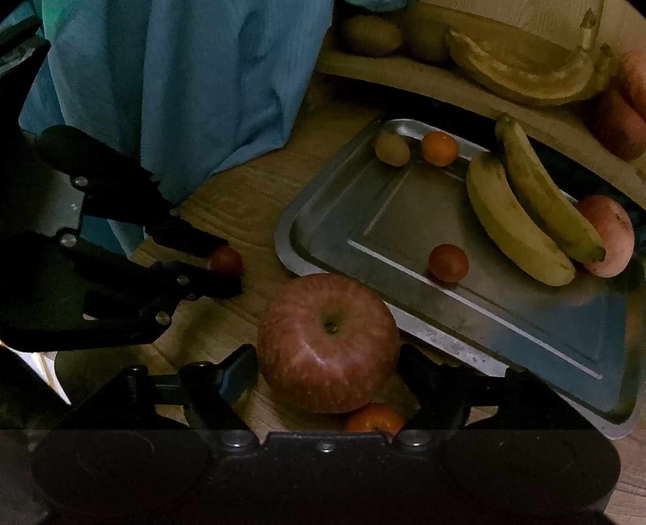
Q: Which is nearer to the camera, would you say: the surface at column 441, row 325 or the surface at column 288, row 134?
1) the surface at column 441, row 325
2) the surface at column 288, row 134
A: 1) the surface at column 441, row 325
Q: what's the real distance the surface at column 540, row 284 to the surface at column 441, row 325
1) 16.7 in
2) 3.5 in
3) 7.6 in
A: 2) 3.5 in
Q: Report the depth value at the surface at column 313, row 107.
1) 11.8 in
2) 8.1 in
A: 1) 11.8 in
